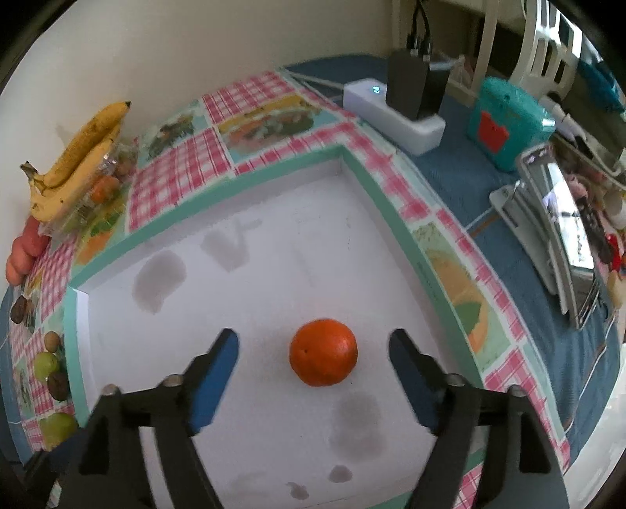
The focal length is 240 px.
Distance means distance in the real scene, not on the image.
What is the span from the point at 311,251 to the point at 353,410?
10.5 cm

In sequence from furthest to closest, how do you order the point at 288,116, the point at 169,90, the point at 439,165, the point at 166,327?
1. the point at 169,90
2. the point at 288,116
3. the point at 439,165
4. the point at 166,327

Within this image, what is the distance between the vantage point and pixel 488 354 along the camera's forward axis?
0.409ft

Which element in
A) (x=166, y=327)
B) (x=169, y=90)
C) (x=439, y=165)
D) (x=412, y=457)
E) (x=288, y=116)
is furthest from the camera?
(x=169, y=90)

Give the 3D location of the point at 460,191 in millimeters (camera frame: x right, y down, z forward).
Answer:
(131, -69, 175)

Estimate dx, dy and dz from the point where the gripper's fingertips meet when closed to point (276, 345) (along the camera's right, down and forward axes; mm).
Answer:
(-23, 10, 12)

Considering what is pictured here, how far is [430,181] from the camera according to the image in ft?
0.590

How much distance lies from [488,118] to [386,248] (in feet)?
0.632

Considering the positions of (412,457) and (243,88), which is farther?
(243,88)

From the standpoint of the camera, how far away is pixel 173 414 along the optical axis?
5.4cm

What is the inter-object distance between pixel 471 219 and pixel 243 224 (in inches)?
7.24

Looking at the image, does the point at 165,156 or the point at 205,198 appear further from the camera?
the point at 165,156

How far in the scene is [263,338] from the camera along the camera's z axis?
5.64 inches

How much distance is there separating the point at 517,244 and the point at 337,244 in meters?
0.161

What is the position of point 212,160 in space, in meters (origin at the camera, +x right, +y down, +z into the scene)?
(-0.098, -0.107, 0.205)

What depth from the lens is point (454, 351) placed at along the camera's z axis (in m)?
0.115

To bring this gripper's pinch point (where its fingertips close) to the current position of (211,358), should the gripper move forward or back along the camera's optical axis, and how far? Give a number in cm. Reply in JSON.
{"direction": "back", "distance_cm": 4.6}

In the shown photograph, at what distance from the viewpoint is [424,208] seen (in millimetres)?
171

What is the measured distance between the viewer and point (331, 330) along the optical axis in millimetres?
115

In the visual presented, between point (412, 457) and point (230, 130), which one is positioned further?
point (230, 130)

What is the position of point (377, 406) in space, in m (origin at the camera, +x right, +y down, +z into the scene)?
(0.039, 0.081, 0.122)

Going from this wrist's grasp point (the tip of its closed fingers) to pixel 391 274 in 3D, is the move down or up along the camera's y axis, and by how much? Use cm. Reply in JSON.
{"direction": "up", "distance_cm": 3.3}

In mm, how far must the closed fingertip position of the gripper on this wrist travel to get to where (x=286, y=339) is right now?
22

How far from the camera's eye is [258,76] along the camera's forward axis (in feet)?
0.954

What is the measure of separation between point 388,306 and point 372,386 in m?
0.050

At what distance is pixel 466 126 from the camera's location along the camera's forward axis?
0.213 meters

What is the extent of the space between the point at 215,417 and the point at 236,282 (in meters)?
0.095
